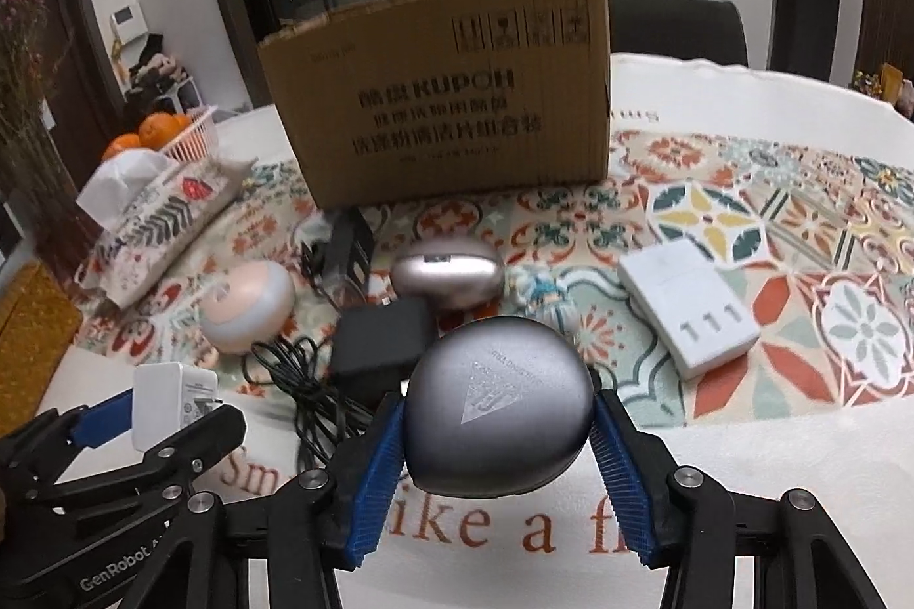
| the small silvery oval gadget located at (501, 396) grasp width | 51 millimeters |
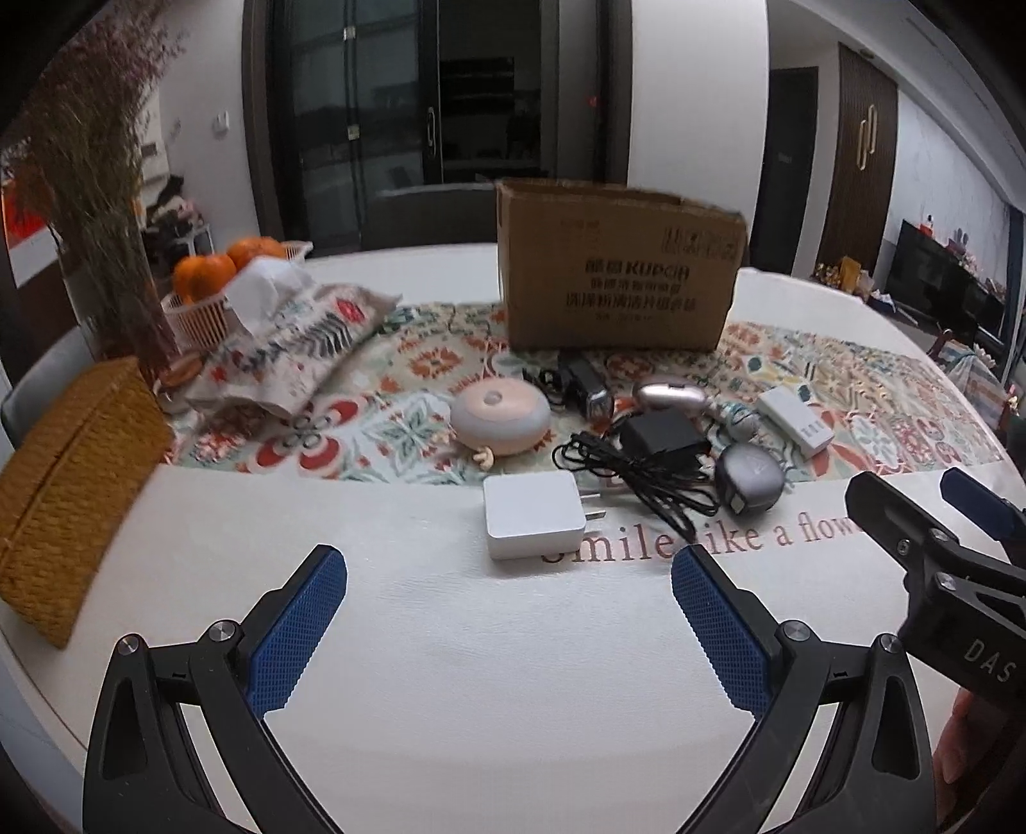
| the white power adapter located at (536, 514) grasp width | 54 millimeters |
